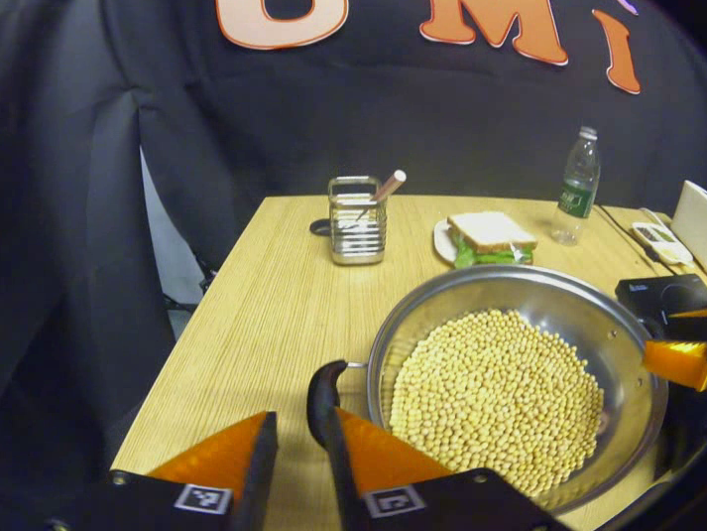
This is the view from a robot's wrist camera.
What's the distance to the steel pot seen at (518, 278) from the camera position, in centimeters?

29.3

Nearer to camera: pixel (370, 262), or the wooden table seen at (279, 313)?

wooden table seen at (279, 313)

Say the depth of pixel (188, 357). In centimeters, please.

27.2

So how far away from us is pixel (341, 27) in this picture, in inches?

17.8

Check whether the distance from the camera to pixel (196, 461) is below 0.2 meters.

yes

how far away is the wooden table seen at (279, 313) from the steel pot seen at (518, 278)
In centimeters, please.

25.8

